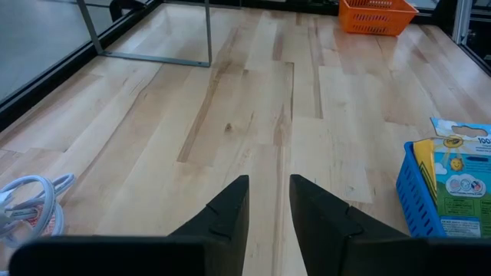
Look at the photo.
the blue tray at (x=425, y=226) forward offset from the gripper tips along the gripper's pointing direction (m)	0.072
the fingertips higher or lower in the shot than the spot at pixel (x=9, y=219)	higher
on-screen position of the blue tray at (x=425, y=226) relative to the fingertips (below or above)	below
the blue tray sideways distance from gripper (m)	0.138 right
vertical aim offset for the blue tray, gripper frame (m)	0.082 down
